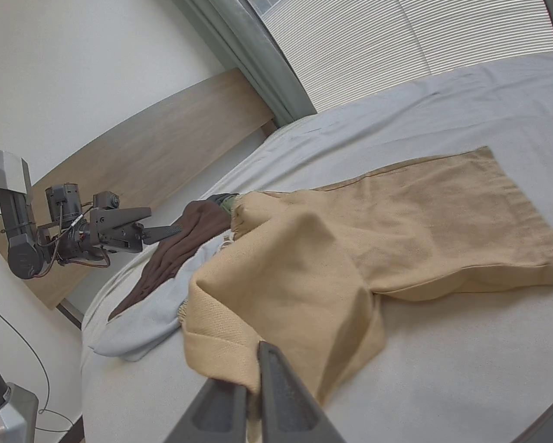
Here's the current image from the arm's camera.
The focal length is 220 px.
Is it the point at (445, 256) or the point at (143, 382) that's closer to the camera?
=> the point at (445, 256)
Could you tell me how far apart the point at (317, 262) and the point at (143, 382) really are?
=> about 31.6 cm
How much more distant from the viewpoint is the point at (171, 188) than the point at (317, 262)?
=> about 77.1 cm
